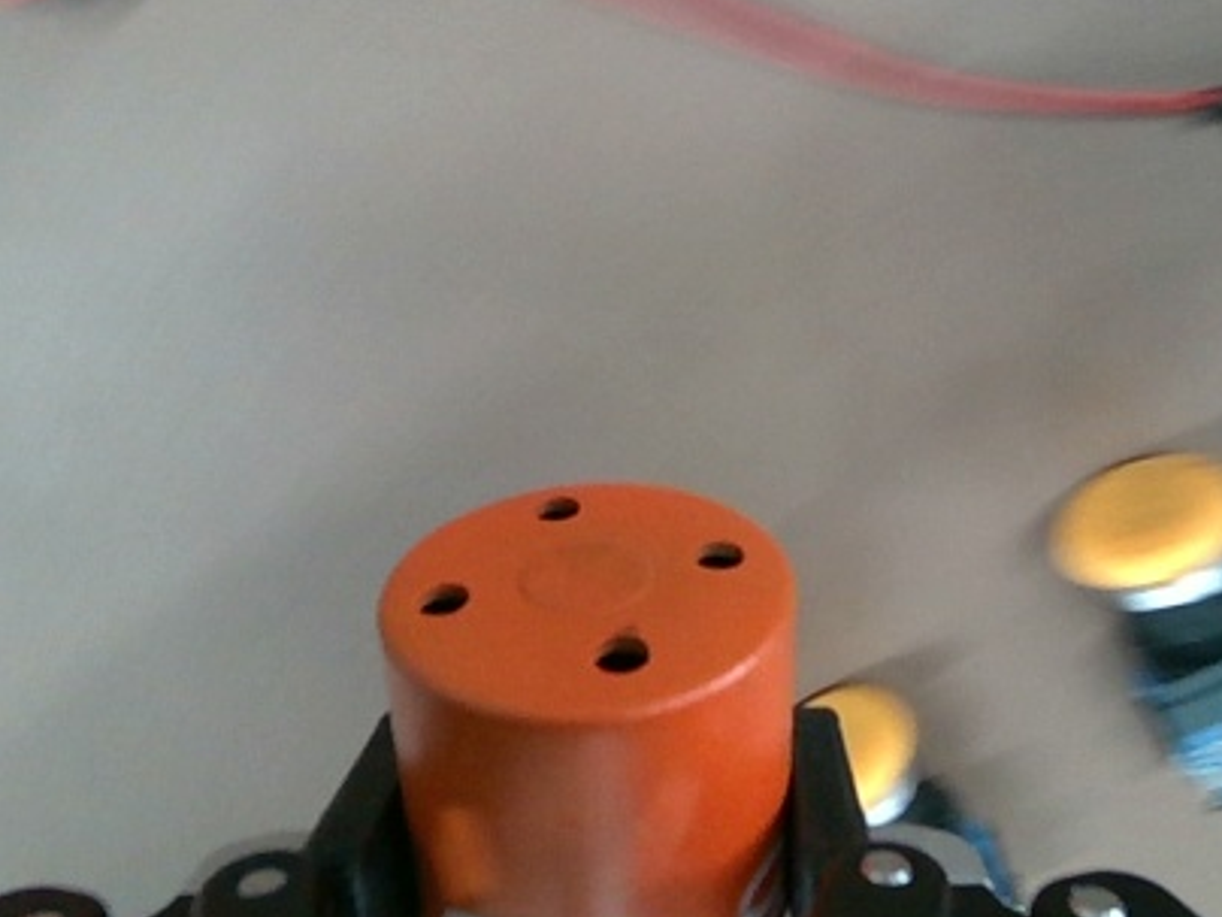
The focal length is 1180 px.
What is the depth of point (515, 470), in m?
0.272
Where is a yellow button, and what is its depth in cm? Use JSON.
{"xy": [1153, 519], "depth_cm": 25.0}
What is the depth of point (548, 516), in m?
0.148
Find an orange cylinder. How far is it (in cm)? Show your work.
Position in the image: (591, 640)
Edges: (400, 762), (787, 762)
Apparent span = 787 - 400 = 387 px
True span ≈ 4.2 cm
Distance from the camera = focal length · true span / apparent span = 1180 · 4.2 / 387 = 12.8 cm
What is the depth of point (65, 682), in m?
0.292
